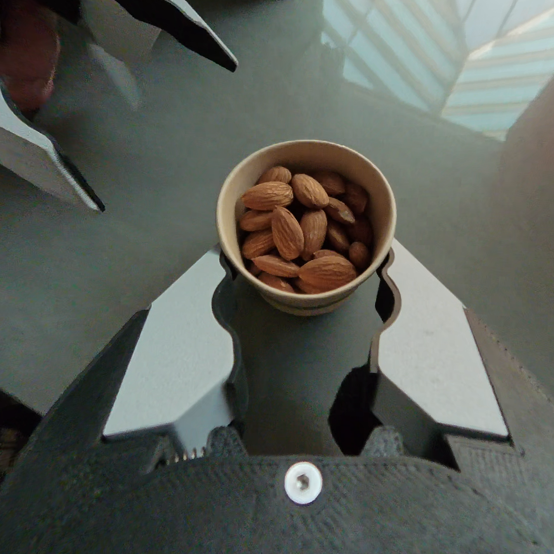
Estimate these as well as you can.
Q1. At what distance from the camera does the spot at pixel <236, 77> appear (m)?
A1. about 0.215m

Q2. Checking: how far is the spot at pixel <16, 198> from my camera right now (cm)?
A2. about 19.8cm

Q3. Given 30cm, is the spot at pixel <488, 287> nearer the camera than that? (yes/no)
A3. yes

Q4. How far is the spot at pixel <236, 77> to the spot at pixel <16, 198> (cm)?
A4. about 15.5cm

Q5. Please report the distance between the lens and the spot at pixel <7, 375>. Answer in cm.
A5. about 16.8cm

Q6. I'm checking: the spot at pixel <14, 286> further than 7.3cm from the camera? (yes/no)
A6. yes

